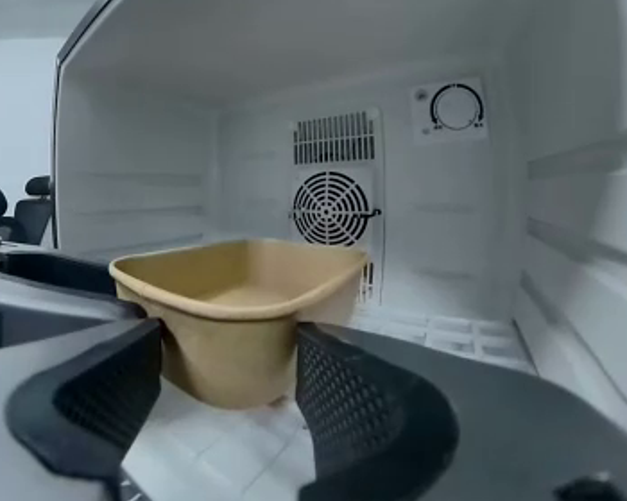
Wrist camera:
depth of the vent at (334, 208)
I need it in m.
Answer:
0.278 m
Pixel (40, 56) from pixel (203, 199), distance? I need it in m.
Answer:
2.723 m
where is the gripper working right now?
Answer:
It's at the opening of a white, fridge-like compartment with ribbed side walls.
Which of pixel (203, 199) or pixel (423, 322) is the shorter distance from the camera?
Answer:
pixel (423, 322)
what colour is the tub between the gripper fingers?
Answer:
Tan / light yellow-brown
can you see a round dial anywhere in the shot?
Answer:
Yes, upper right
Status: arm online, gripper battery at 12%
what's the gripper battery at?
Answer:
12%
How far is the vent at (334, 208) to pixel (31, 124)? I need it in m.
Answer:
2.639 m
